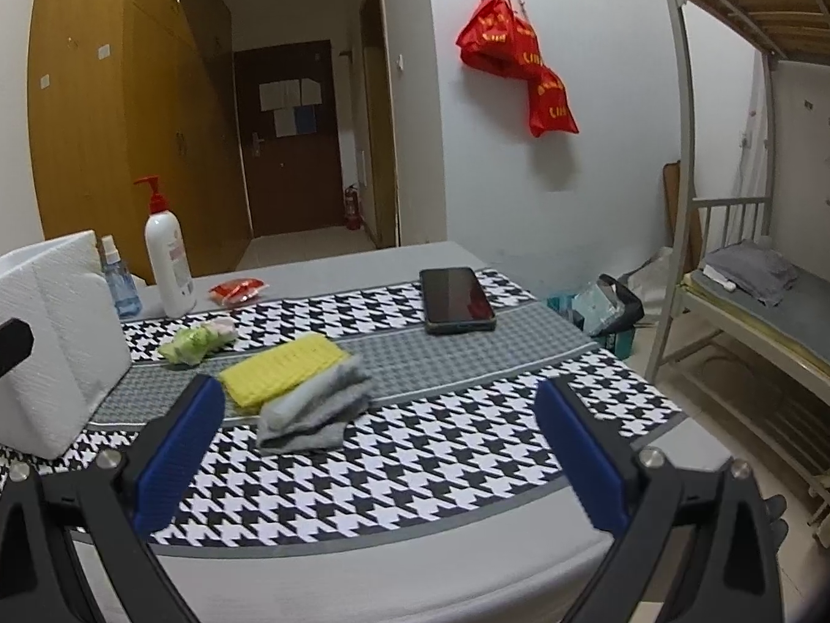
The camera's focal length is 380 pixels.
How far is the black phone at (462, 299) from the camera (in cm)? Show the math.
Actual span ≈ 7.8 cm
Edge pixels: (422, 303), (487, 297)
Span in the image = √((487 - 422)² + (303 - 297)²) = 65 px
Depth = focal length · actual span / span in the image = 380 · 7.8 / 65 = 45.6 cm
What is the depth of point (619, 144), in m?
1.492
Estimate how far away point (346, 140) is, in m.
3.800
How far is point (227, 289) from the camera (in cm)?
50.5
